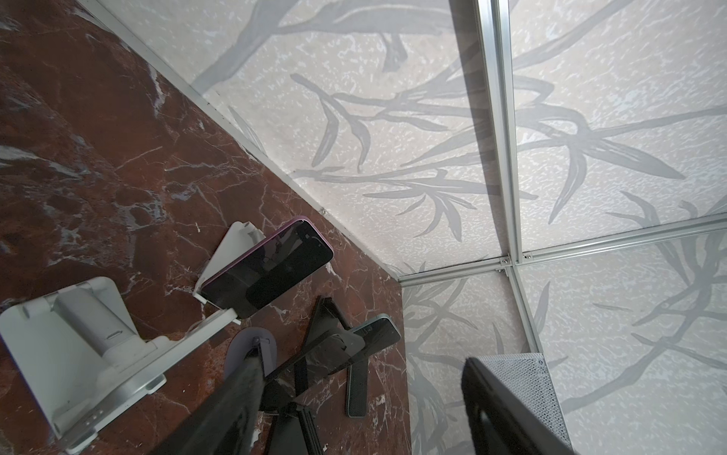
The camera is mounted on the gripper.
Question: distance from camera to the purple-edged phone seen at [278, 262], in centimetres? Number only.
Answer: 29.6

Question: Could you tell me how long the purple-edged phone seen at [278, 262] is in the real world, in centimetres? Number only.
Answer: 14.6

